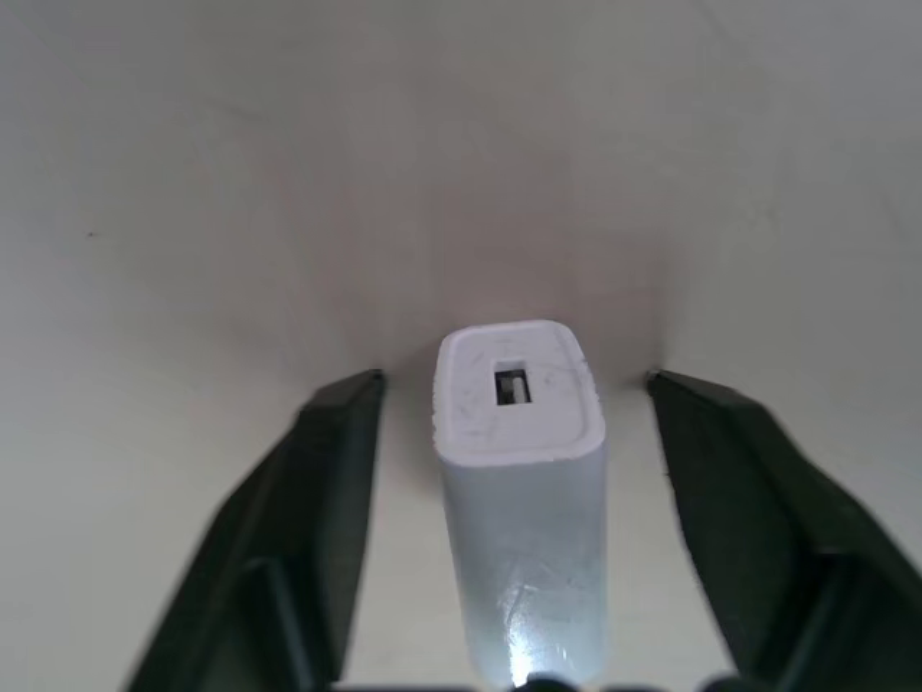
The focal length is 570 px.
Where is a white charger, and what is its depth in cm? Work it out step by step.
Pixel: (520, 424)
Opposite edges: (446, 507), (604, 498)
Size in pixels = √((604 - 446)² + (507 - 498)²) = 158 px
Actual size ≈ 2.3 cm
Distance = focal length × actual size / size in pixels = 570 × 2.3 / 158 = 8.3 cm
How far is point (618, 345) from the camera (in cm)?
9.9
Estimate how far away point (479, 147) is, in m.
0.081
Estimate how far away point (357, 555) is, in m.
0.088
